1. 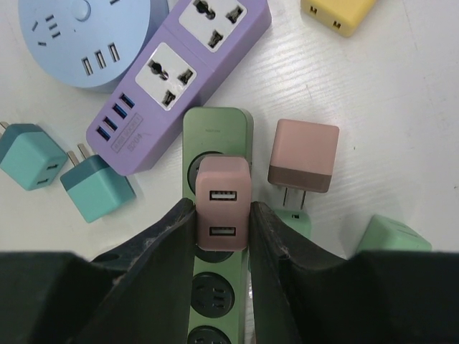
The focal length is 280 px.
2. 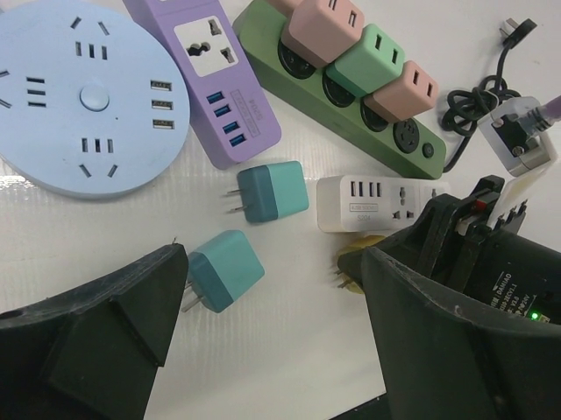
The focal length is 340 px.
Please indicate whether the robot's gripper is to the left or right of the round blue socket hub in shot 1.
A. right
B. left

A.

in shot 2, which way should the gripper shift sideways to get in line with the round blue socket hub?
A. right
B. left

B.

